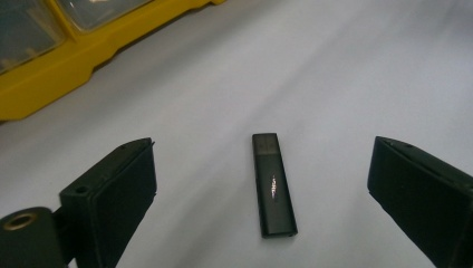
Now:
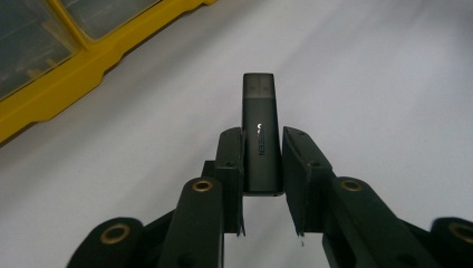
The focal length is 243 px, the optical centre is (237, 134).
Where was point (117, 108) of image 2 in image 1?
[105, 110]
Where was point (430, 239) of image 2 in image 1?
on the gripper
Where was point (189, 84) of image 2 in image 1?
[190, 87]
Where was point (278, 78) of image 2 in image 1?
[292, 86]
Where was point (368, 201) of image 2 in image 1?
on the gripper
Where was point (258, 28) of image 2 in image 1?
[270, 31]
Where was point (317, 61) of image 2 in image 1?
[335, 70]
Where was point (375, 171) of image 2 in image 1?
hidden
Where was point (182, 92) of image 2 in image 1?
[182, 95]
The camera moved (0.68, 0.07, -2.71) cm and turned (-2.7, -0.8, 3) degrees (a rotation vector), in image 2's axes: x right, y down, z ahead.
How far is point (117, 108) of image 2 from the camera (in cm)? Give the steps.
Same point in image 1: (105, 110)
Lens distortion: small
Corrected for the turn = (105, 110) rotated by (2.7, 0.8, -3) degrees = (107, 105)
Shift in x = 107 - 117 = -10 px
Pixels from centre = 107 - 237 = -130 px
Depth = (focal length * move right - pixels from centre * move ahead) / shift = (243 * 0.68 - (-130) * (-2.71)) / (-10) = (165.24 - 352.3) / (-10) = -187.06 / (-10) = 18.7 cm
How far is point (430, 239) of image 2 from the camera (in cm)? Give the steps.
Same point in image 1: it moves with the camera, so can't triangulate
Depth by eye: about 5.9 cm
